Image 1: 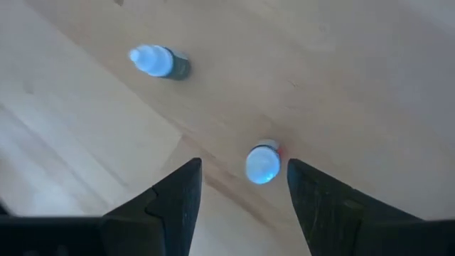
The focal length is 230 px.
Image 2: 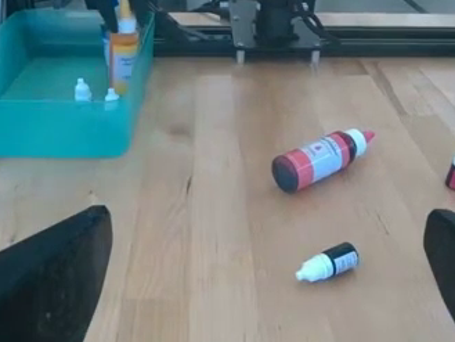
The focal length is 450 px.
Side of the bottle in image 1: left.
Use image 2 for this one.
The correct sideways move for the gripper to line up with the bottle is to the right.
